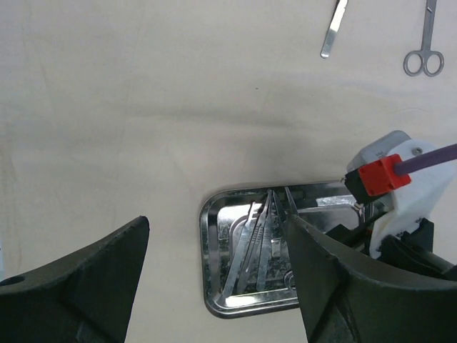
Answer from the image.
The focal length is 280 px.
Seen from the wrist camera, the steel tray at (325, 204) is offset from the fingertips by 0.124 m right.
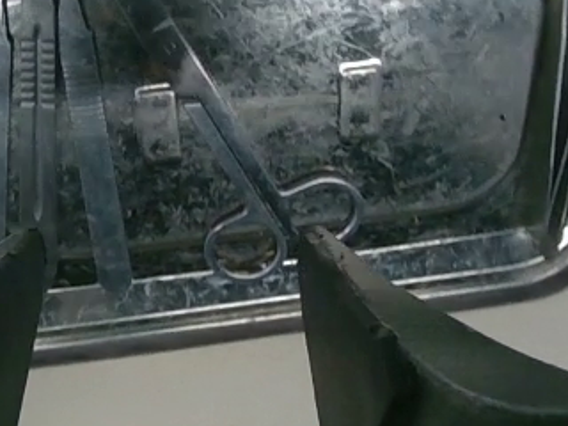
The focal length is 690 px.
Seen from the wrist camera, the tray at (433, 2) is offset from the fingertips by 0.071 m right.
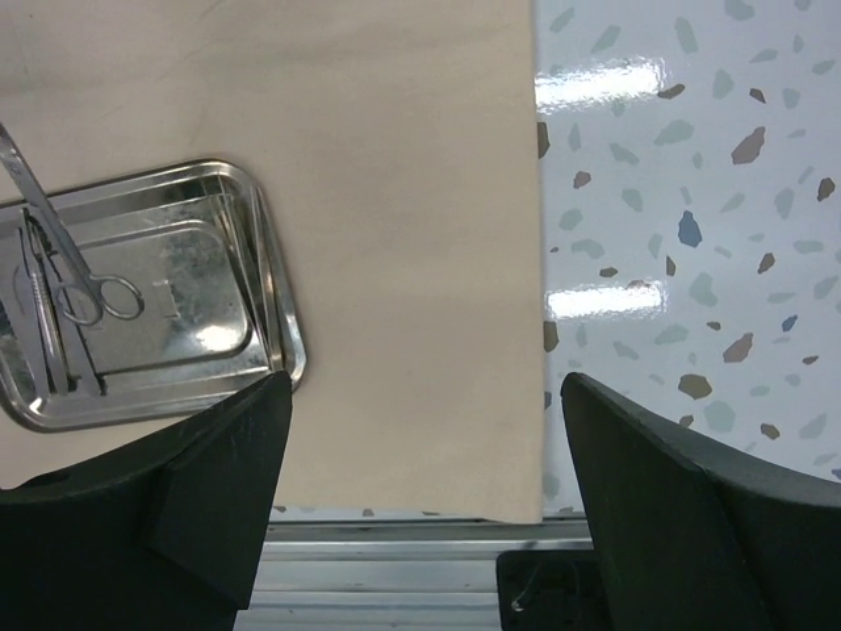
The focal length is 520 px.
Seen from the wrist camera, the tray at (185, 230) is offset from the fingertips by 0.159 m left.
